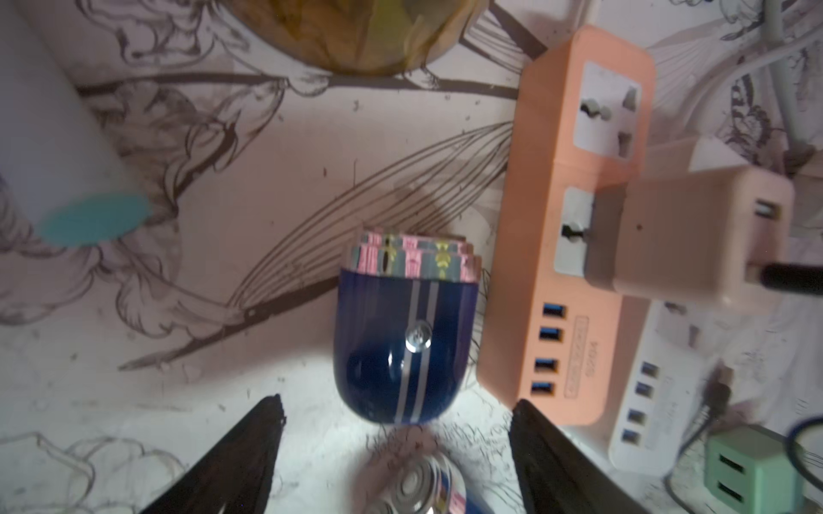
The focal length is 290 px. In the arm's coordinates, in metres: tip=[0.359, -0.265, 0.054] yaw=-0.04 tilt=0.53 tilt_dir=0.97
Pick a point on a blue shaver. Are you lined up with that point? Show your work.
Blue shaver: pixel (404, 337)
Spot straight below the gripper: (390, 400)
Gap right in the picture ≈ 0.004 m
Gap up in the picture ≈ 0.021 m
Picture right, in the arm's axes = (cos(yaw), sin(yaw)) = (cos(-0.04), sin(-0.04)) = (0.999, -0.040)
Picture up, in the arm's axes = (-sin(yaw), cos(yaw)) = (0.040, 0.999)
Move = gap right × picture right + gap up × picture up = 0.004 × (0.999, -0.040) + 0.021 × (0.040, 0.999) = (0.005, 0.021) m
New position = tip + move = (0.359, -0.265) + (0.005, 0.021) = (0.364, -0.244) m
Distance to move = √(0.005² + 0.021²) = 0.022 m
Lined up (within 0.02 m)? 0.022 ≥ 0.02, so no
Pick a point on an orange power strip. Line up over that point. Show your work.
Orange power strip: pixel (557, 266)
Spot straight below the gripper: (390, 400)
Gap right in the picture ≈ 0.072 m
Gap up in the picture ≈ 0.044 m
Picture right, in the arm's axes = (cos(yaw), sin(yaw)) = (cos(-0.04), sin(-0.04)) = (0.999, -0.040)
Picture up, in the arm's axes = (-sin(yaw), cos(yaw)) = (0.040, 0.999)
Move = gap right × picture right + gap up × picture up = 0.072 × (0.999, -0.040) + 0.044 × (0.040, 0.999) = (0.074, 0.041) m
New position = tip + move = (0.359, -0.265) + (0.074, 0.041) = (0.433, -0.224) m
Distance to move = √(0.074² + 0.041²) = 0.085 m
Lined up to begin with (within 0.02 m)? 0.085 ≥ 0.02, so no
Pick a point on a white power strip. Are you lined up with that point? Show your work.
White power strip: pixel (646, 400)
Spot straight below the gripper: (390, 400)
Gap right in the picture ≈ 0.128 m
Gap up in the picture ≈ -0.019 m
Picture right, in the arm's axes = (cos(yaw), sin(yaw)) = (cos(-0.04), sin(-0.04)) = (0.999, -0.040)
Picture up, in the arm's axes = (-sin(yaw), cos(yaw)) = (0.040, 0.999)
Move = gap right × picture right + gap up × picture up = 0.128 × (0.999, -0.040) + (-0.019) × (0.040, 0.999) = (0.127, -0.024) m
New position = tip + move = (0.359, -0.265) + (0.127, -0.024) = (0.486, -0.289) m
Distance to move = √(0.127² + (-0.024)²) = 0.129 m
Lined up (within 0.02 m)? 0.129 ≥ 0.02, so no
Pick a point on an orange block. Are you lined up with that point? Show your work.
Orange block: pixel (536, 231)
Spot straight below the gripper: (390, 400)
Gap right in the picture ≈ 0.065 m
Gap up in the picture ≈ 0.058 m
Picture right, in the arm's axes = (cos(yaw), sin(yaw)) = (cos(-0.04), sin(-0.04)) = (0.999, -0.040)
Picture up, in the arm's axes = (-sin(yaw), cos(yaw)) = (0.040, 0.999)
Move = gap right × picture right + gap up × picture up = 0.065 × (0.999, -0.040) + 0.058 × (0.040, 0.999) = (0.067, 0.055) m
New position = tip + move = (0.359, -0.265) + (0.067, 0.055) = (0.426, -0.210) m
Distance to move = √(0.067² + 0.055²) = 0.087 m
Lined up (within 0.02 m)? 0.087 ≥ 0.02, so no
